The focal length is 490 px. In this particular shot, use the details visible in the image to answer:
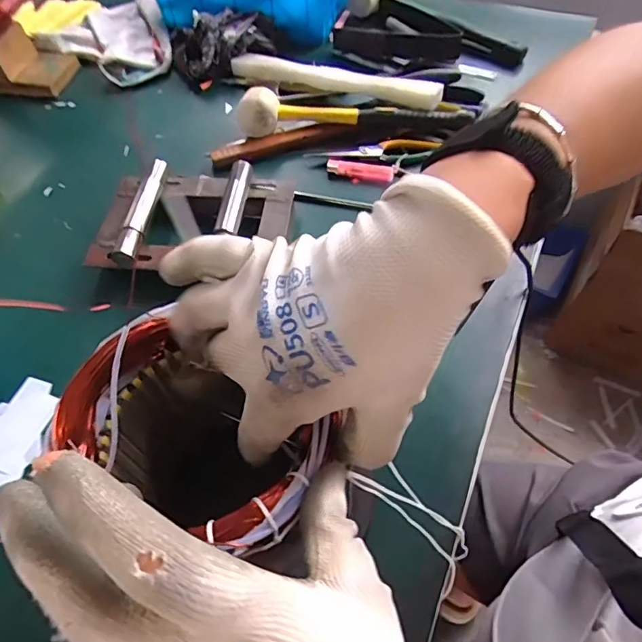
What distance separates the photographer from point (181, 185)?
536 mm

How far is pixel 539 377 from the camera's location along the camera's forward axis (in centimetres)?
126.8

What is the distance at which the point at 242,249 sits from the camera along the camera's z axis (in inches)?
8.46

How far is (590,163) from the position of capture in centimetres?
26.5

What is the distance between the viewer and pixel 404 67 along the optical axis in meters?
0.711

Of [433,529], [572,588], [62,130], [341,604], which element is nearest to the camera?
[341,604]

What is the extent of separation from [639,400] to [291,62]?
3.792 feet

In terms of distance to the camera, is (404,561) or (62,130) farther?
(62,130)

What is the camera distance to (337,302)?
0.185 meters

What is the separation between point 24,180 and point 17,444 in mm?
398

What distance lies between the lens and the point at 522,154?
201 mm

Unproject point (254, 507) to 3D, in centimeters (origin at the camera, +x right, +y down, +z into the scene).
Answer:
(-2.8, 7.8, 20.4)

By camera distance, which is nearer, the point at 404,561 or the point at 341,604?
the point at 341,604

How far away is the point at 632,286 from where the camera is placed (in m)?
0.985

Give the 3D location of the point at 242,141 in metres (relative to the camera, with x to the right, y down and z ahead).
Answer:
(-0.098, -0.223, 0.607)

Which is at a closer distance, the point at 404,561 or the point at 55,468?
the point at 55,468

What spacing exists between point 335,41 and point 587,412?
104.2cm

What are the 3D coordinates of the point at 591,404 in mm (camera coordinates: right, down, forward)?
(685, 211, 1237)

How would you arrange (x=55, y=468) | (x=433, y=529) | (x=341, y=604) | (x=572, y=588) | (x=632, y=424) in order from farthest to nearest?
(x=632, y=424)
(x=572, y=588)
(x=433, y=529)
(x=341, y=604)
(x=55, y=468)

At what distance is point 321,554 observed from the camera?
0.620ft

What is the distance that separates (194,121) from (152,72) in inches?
4.77

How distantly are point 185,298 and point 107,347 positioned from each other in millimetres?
58

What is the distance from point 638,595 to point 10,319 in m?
0.596
